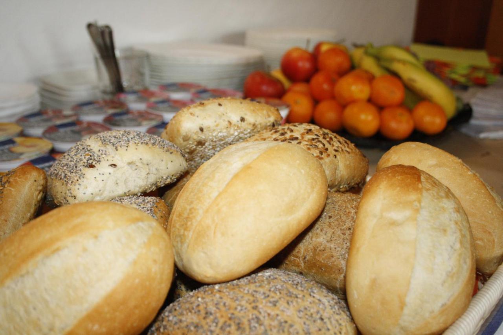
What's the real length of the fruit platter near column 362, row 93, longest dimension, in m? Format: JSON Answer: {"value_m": 0.34}
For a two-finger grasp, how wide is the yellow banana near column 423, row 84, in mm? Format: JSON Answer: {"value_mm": 38}
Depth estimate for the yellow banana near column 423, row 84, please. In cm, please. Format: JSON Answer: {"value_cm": 79}
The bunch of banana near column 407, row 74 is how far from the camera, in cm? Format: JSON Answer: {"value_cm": 80}
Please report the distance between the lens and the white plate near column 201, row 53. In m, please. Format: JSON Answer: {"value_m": 0.85}
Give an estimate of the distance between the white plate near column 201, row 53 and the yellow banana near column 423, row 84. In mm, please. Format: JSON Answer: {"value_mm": 354}
